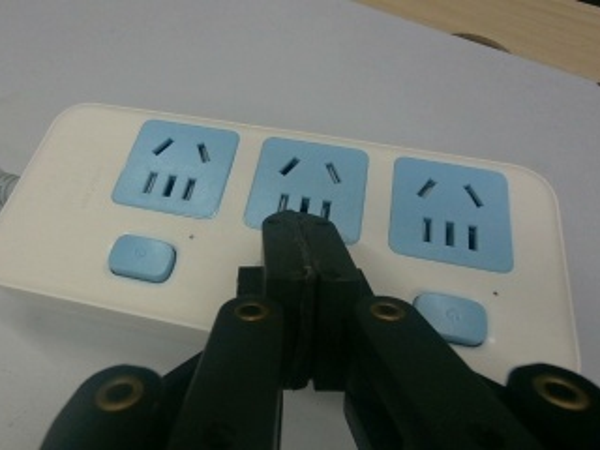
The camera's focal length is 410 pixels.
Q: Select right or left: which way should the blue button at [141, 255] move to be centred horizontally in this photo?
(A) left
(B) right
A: B
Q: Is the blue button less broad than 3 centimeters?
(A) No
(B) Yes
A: B
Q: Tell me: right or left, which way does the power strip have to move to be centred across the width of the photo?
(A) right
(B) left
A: A
